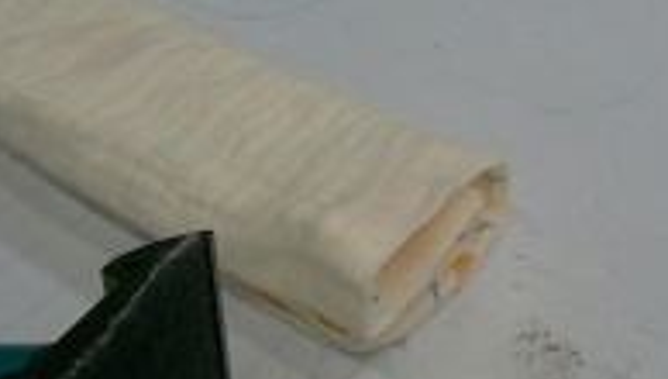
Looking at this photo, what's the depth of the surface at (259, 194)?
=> 19.5 cm.
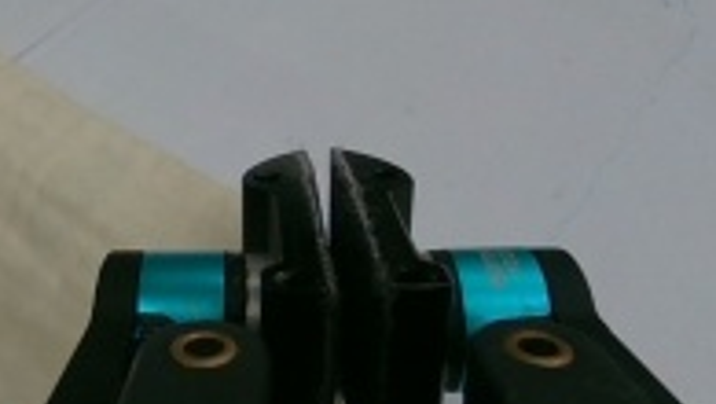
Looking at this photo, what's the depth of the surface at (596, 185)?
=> 18.7 cm.
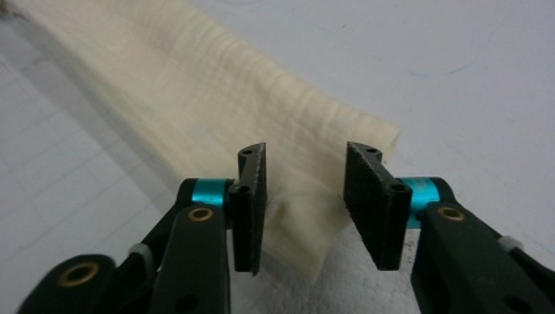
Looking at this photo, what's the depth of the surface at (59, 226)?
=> 11.4 cm.
